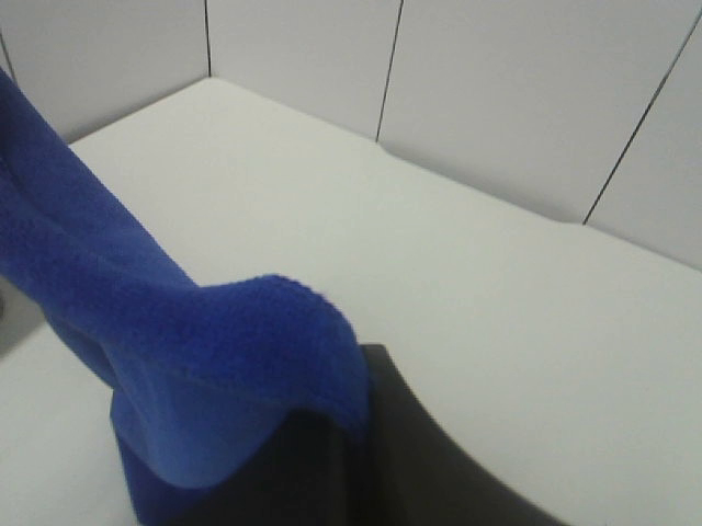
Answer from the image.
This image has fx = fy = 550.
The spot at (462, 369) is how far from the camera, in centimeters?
From where the picture was taken, the spot at (462, 369) is about 55 cm away.
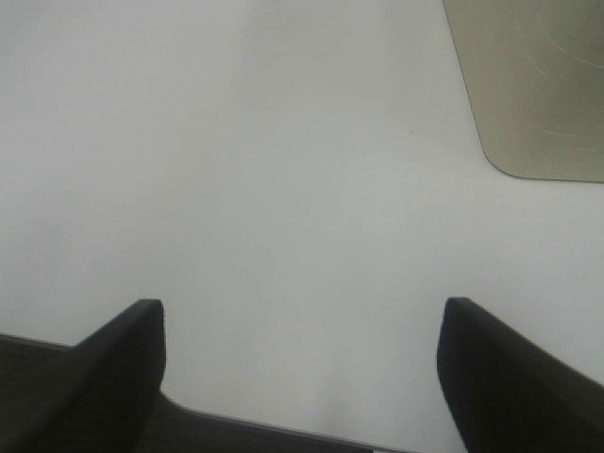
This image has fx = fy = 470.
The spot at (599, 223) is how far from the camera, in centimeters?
From where the picture was taken, the spot at (599, 223) is about 41 cm away.
